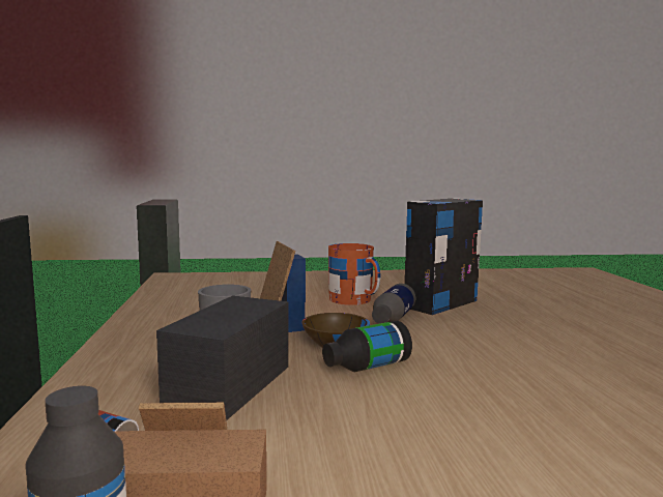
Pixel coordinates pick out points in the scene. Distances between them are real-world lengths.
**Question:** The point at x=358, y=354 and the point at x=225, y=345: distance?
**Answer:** 0.19 m

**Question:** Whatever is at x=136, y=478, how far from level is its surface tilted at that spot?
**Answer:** 87°

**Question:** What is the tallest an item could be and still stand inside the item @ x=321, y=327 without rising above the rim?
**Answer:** 0.04 m

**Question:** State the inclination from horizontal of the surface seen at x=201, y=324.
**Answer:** 0°

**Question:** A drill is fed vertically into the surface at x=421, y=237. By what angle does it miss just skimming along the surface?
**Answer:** 0°

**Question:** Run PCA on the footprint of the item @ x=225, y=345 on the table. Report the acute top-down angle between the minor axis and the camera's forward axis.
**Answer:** 70°

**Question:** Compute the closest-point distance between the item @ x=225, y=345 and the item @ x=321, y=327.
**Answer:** 0.05 m

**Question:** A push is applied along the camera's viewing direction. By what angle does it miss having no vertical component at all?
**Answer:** 10°

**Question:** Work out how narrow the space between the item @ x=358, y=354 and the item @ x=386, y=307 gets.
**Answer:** 0.10 m

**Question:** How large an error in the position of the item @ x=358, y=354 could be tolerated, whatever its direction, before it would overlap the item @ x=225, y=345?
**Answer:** 0.05 m

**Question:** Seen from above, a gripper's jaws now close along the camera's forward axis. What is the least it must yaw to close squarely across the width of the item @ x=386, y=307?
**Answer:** 67°

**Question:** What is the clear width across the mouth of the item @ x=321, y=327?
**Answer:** 0.09 m

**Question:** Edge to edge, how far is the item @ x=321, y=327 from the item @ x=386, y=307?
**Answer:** 0.06 m

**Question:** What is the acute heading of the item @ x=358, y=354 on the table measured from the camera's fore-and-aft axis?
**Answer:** 59°

